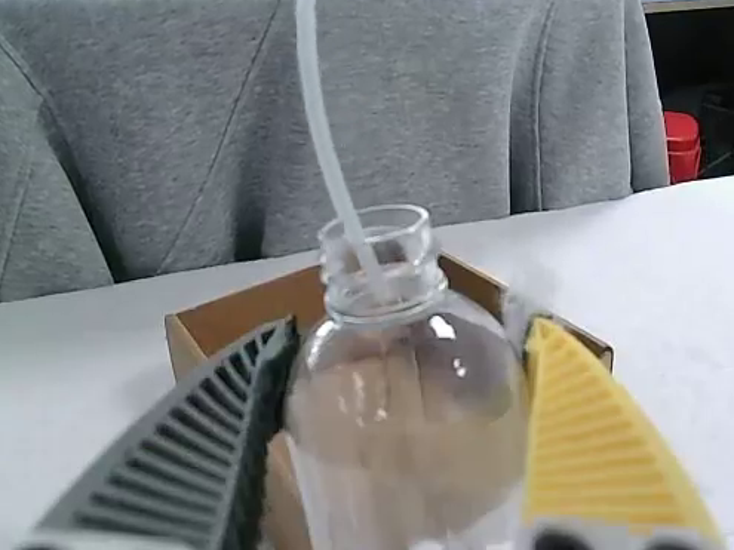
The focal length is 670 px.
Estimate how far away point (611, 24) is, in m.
0.51
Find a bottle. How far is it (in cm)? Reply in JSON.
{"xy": [405, 401], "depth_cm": 11.0}
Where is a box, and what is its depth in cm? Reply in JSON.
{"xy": [267, 301], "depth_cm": 36.9}
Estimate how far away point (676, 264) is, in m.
0.44
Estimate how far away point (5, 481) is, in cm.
31.4
